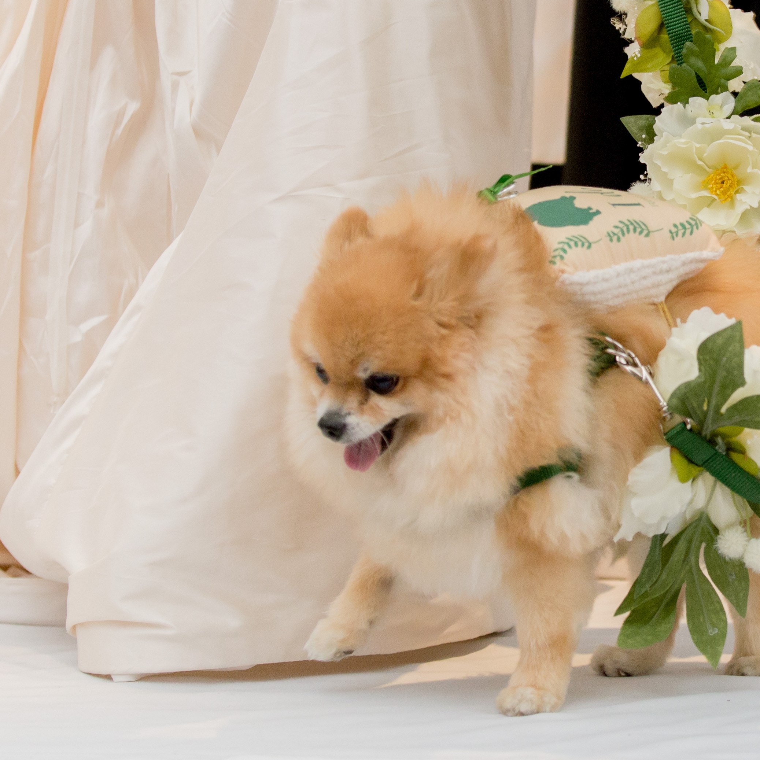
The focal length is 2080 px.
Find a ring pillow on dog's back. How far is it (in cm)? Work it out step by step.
Location: (619, 242)
Edges: (516, 205), (712, 260)
Size in pixels = √((712 - 516)² + (260 - 205)²) = 204 px
Physical size ≈ 13.2 cm
Depth = focal length × physical size / size in pixels = 2080 × 13.2 / 204 = 134.6 cm
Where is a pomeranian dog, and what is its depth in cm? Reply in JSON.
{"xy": [524, 398], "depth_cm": 129.0}
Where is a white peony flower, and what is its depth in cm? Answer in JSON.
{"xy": [725, 170], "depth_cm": 146.7}
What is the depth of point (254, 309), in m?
1.422
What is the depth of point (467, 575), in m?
1.326
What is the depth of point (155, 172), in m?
1.566
